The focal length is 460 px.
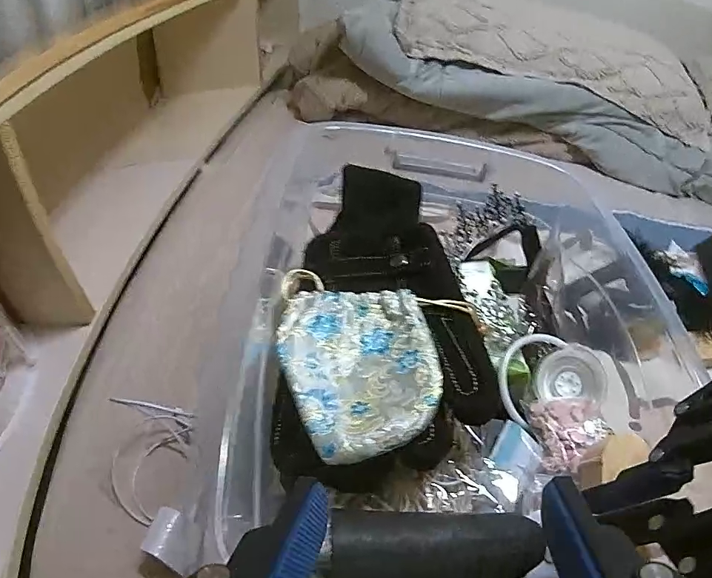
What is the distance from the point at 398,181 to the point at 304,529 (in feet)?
1.083

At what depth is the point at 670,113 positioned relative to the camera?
727 millimetres

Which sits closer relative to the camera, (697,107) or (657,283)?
(657,283)

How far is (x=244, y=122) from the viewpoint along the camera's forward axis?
86.4 cm

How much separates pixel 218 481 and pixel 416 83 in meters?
0.768

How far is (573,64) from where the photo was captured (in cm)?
74.9

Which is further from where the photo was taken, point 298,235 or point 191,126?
point 191,126

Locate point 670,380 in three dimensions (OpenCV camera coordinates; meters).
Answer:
(0.191, 0.050, 0.226)

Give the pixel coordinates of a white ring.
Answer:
[513,376]

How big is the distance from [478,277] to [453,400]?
0.618 ft

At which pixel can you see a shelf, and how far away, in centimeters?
[87, 87], 68.4 centimeters

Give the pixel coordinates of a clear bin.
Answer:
[258, 428]

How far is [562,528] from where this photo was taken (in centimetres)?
8.7

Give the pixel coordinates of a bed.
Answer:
(584,80)

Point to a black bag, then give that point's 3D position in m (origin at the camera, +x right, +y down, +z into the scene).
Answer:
(376, 250), at (0.015, -0.029, 0.339)

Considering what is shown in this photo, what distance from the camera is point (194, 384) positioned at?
42.3cm

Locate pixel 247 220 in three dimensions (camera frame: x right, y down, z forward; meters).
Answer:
(-0.149, -0.096, 0.611)

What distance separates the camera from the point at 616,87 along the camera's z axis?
734mm

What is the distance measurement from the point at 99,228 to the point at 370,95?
51.8 centimetres

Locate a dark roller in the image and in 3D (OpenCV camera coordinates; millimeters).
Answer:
(436,550), at (33, 115, 176)

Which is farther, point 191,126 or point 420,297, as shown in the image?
point 191,126

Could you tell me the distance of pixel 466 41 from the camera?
0.757 m

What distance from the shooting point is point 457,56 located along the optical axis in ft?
2.494
